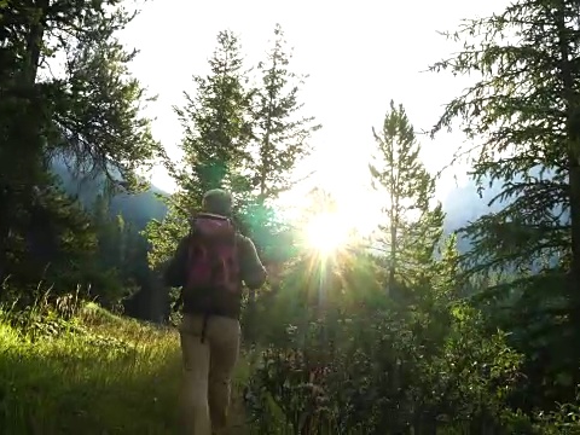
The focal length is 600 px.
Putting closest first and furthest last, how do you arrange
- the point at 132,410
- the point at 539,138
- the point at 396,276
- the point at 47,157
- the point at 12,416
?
the point at 12,416 → the point at 132,410 → the point at 539,138 → the point at 47,157 → the point at 396,276

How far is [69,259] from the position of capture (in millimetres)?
16113

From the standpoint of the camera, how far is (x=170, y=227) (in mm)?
24178

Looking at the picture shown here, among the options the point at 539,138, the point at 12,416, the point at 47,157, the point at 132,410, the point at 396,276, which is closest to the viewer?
the point at 12,416

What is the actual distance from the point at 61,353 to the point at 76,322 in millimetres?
2034

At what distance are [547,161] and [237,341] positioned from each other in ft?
23.7

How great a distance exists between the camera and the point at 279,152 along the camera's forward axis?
25.2 metres

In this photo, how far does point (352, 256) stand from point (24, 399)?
77.7ft

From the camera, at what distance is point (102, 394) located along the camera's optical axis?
5.54 metres

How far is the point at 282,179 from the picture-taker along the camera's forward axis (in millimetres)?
25078

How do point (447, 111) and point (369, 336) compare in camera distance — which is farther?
point (447, 111)

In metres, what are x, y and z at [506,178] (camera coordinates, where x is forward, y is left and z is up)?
(10.45, -3.79, 0.69)

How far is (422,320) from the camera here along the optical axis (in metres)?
6.22

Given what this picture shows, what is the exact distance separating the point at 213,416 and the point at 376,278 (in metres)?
23.7

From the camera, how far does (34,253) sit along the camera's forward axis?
1600cm

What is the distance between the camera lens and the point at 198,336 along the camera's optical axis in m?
4.78

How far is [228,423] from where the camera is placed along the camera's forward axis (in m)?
5.51

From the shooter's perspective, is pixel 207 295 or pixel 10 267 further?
pixel 10 267

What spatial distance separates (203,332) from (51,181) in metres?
11.1

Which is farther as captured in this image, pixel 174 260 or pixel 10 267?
pixel 10 267

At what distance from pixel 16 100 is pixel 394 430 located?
550 cm

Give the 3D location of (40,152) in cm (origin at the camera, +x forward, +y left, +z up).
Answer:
(861, 360, 93)

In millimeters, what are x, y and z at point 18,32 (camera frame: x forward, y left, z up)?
(8172, 3717, 2541)
